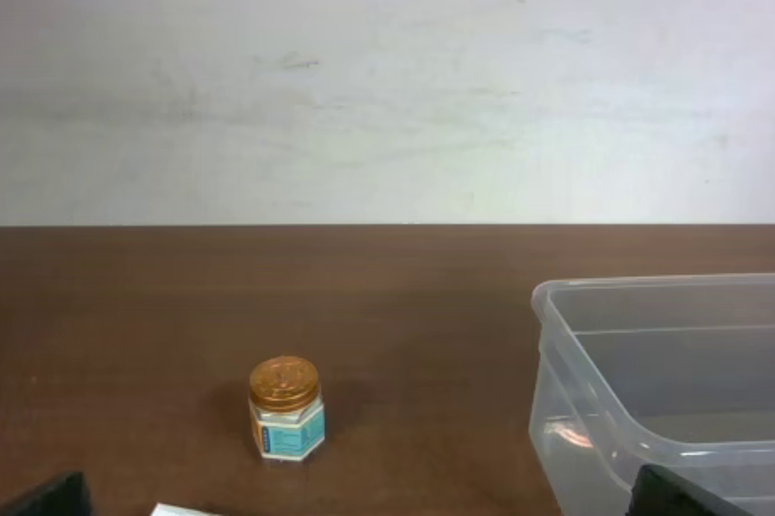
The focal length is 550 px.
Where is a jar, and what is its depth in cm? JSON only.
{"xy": [284, 379], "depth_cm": 31.0}
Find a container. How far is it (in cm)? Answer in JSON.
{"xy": [723, 377], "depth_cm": 35.2}
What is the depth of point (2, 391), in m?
0.376
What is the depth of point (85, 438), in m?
0.337
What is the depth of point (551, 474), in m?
0.314
